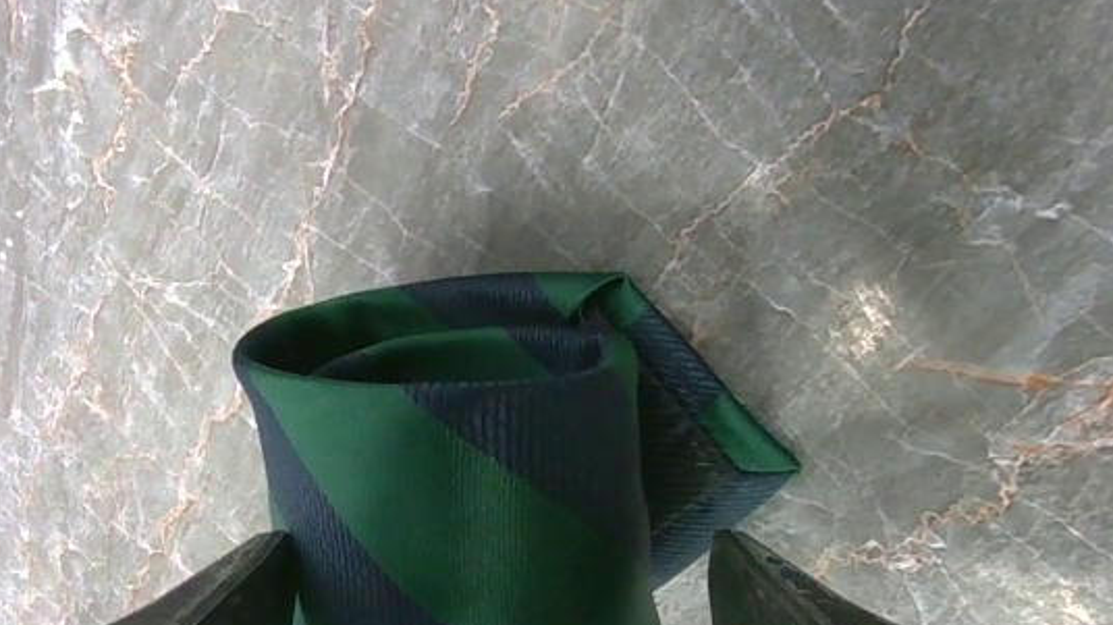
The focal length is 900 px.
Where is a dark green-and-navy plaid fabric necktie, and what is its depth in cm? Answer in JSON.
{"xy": [513, 445], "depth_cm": 12.5}
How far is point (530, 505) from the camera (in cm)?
12.7
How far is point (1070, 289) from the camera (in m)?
0.130
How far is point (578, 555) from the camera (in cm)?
13.2
